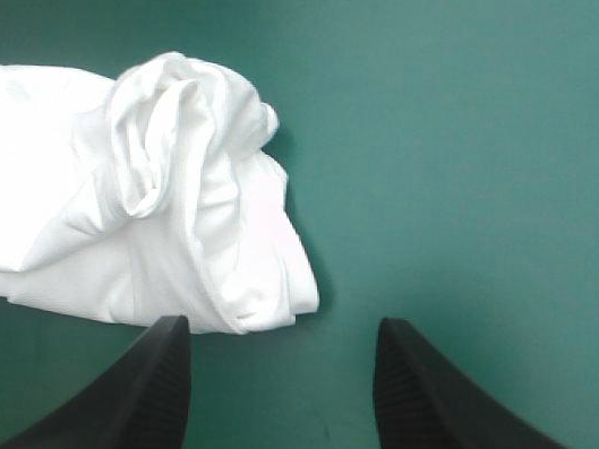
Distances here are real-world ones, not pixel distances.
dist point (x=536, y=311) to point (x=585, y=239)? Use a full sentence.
Point (x=585, y=239) lies at a distance from point (x=536, y=311) of about 3.9cm.
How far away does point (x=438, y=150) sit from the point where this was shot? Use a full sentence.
Relative to the camera, point (x=438, y=150) sits at a depth of 27.7cm.
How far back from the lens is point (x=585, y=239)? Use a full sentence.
Relative to the camera, point (x=585, y=239) sits at a depth of 25.5cm.
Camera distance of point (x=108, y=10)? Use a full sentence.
From where the picture was taken, point (x=108, y=10) is about 33.9cm away.
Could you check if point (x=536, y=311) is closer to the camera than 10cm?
No.
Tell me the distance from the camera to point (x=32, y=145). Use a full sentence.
Seen from the camera, point (x=32, y=145) lies at a depth of 33.4cm.
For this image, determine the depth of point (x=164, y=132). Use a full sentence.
The camera is separated from point (x=164, y=132) by 23.6cm.
